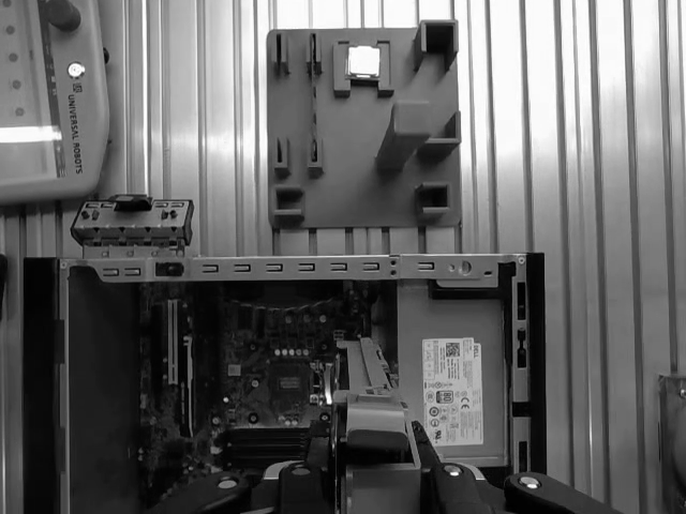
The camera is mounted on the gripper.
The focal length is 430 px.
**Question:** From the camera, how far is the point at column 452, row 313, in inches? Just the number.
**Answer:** 12.1

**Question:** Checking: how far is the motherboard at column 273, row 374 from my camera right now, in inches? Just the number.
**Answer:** 17.4

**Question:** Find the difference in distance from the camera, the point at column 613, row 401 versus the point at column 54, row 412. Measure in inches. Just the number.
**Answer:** 6.9

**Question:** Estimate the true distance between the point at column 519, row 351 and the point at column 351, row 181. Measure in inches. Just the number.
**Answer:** 9.7

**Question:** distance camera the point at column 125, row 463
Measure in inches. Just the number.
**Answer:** 16.0

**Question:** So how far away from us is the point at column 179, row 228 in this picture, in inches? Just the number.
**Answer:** 12.9

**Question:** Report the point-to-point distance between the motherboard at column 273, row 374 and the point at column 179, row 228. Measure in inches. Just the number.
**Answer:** 7.5

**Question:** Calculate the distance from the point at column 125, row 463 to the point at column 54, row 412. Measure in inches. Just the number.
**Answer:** 5.9

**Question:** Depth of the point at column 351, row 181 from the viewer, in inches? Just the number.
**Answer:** 17.9

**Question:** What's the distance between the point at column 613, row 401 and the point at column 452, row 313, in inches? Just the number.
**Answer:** 11.6

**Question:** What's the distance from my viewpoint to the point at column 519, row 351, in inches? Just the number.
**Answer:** 11.7

